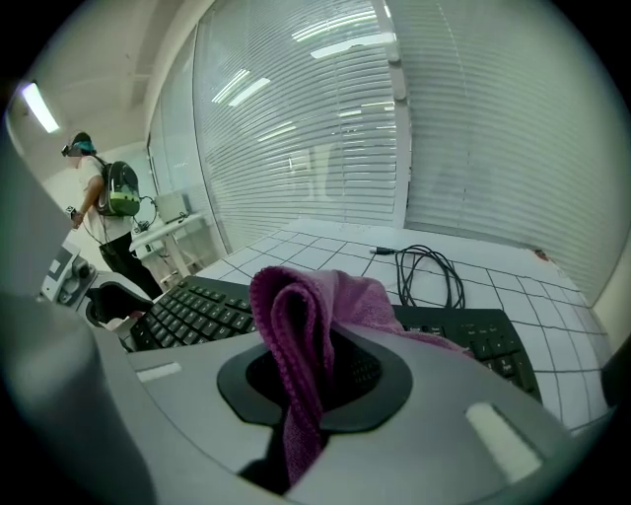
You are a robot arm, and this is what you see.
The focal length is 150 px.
Question: In terms of distance to the camera, which is greater: the spot at (281, 245) or the spot at (274, 128)?
Answer: the spot at (274, 128)

Question: I need the actual distance from the spot at (197, 280) to the spot at (306, 230), not the on-screen one. Use cm. Round it.
Answer: 28cm

Question: what is distance of the spot at (303, 176) to the camera
Use cm. Round it.
Answer: 47cm

